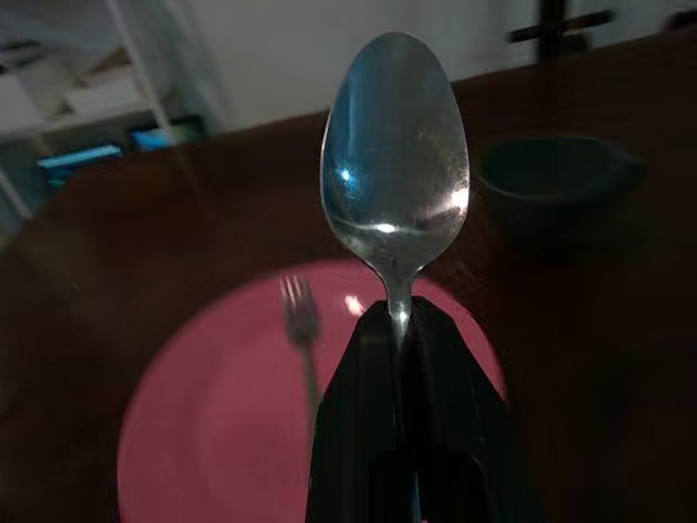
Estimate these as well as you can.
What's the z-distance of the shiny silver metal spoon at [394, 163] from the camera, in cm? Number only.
12.3
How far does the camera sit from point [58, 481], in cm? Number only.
24.7
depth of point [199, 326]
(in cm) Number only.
27.4
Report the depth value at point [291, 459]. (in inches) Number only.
8.7
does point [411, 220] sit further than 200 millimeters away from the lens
No
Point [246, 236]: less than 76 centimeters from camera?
Yes
